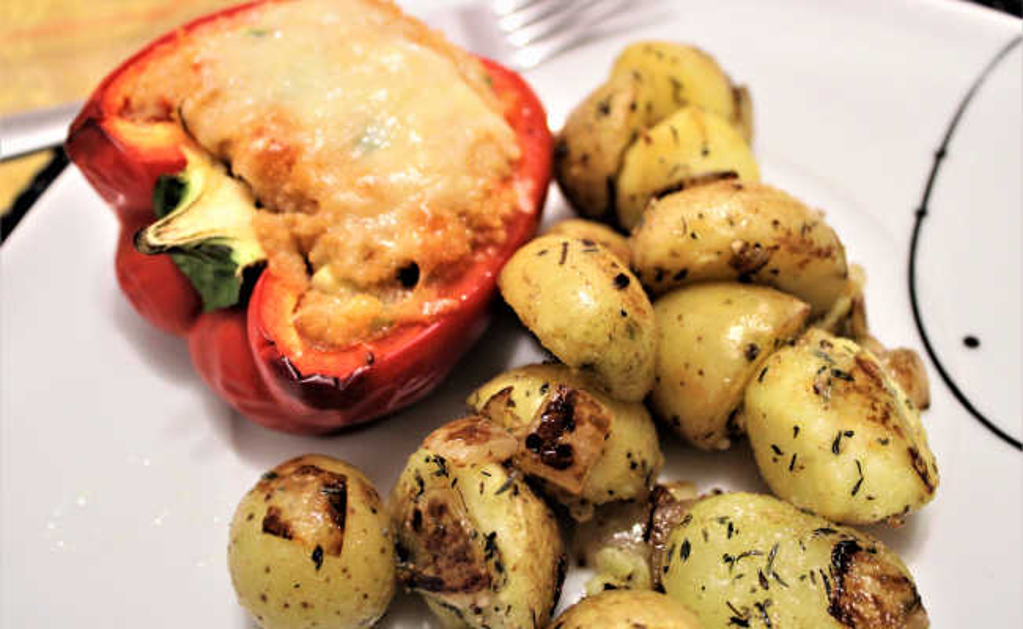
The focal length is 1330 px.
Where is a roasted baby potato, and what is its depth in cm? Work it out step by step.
Position in the image: (740, 242)
Opposite edges: (635, 230), (844, 257)
Apparent span = sqrt((844 - 635)^2 + (257 - 230)^2) = 211 px
Actual span: about 4.2 cm
Distance from the camera = focal length * actual span / apparent span = 1330 * 4.2 / 211 = 26.5 cm
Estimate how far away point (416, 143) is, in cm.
27.0
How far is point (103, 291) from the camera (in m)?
0.305
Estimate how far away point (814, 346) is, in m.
0.255
